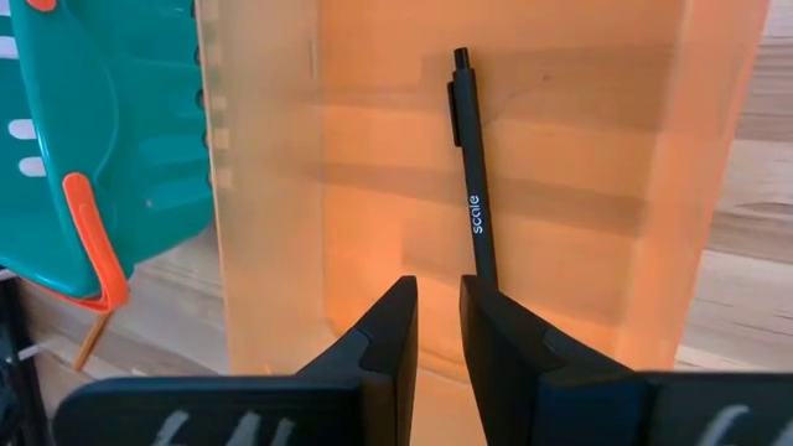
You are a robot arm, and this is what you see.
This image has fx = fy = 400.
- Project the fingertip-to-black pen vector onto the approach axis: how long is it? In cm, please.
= 9
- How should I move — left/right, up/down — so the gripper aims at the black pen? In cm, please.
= right 2 / up 4
